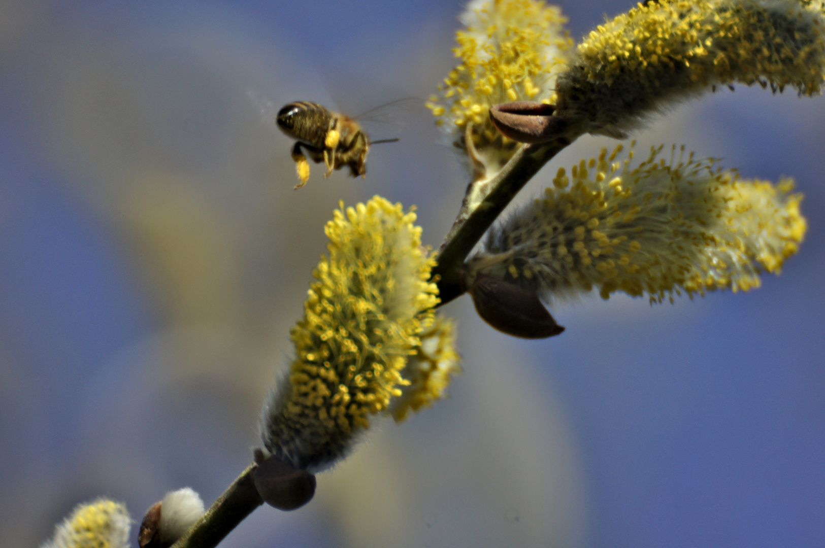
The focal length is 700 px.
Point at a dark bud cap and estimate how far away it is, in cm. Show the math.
Location: (512, 308)
Endpoints: (471, 286), (558, 334)
Span in pixels = √((558 - 471)² + (334 - 286)²) = 99 px
Real span ≈ 1.0 cm
Depth = focal length × real span / span in pixels = 700 × 1.0 / 99 = 7.1 cm
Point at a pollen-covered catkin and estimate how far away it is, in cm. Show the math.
Location: (645, 230)
Endpoints: (469, 262), (803, 217)
Span in pixels = √((803 - 469)² + (262 - 217)²) = 337 px
Real span ≈ 3.8 cm
Depth = focal length × real span / span in pixels = 700 × 3.8 / 337 = 7.9 cm
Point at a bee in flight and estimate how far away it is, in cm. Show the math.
Location: (324, 138)
Endpoints: (277, 116), (365, 159)
Span in pixels = √((365 - 277)² + (159 - 116)²) = 98 px
Real span ≈ 1.2 cm
Depth = focal length × real span / span in pixels = 700 × 1.2 / 98 = 8.6 cm
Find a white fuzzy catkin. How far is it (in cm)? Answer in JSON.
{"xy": [179, 513], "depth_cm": 8.4}
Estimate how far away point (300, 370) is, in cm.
7.2
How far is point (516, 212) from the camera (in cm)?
8.0
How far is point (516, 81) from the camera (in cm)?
8.5
